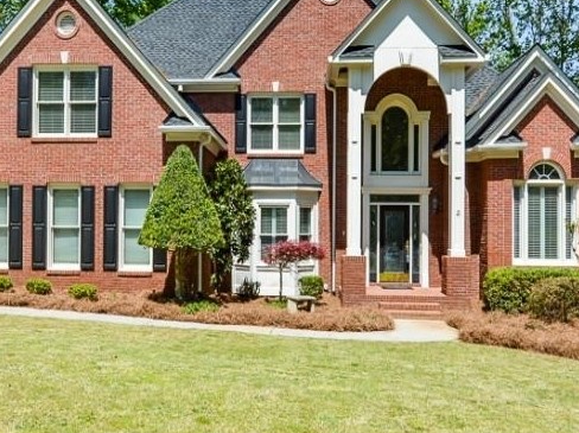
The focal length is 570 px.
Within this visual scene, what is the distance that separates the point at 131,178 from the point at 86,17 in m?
4.81

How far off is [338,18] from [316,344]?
1053cm

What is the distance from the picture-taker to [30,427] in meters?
6.24

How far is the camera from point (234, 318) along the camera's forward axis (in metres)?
13.8

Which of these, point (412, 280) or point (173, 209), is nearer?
point (173, 209)

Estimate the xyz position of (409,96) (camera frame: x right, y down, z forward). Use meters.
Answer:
(3.66, -3.76, 17.53)

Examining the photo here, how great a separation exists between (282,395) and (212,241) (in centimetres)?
679

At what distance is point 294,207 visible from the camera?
55.5 ft

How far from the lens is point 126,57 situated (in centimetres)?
1563

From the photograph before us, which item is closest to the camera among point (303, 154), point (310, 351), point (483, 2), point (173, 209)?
point (310, 351)

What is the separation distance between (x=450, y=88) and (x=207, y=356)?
33.5 feet

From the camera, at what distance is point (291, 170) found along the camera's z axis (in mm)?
17140

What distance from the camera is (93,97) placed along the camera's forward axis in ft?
52.0

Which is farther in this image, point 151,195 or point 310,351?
point 151,195

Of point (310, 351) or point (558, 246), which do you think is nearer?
point (310, 351)

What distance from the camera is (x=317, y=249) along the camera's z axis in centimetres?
1548

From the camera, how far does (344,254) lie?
52.2 feet

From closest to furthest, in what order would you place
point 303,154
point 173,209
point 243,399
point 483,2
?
point 243,399 → point 173,209 → point 303,154 → point 483,2

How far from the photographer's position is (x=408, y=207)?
17843mm

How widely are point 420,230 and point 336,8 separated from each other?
734 centimetres

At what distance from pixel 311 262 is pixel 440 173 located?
188 inches

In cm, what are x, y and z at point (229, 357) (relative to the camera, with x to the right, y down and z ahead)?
(-107, 239, 1005)

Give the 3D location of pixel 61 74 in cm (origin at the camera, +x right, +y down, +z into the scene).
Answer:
(-662, -415, 1580)
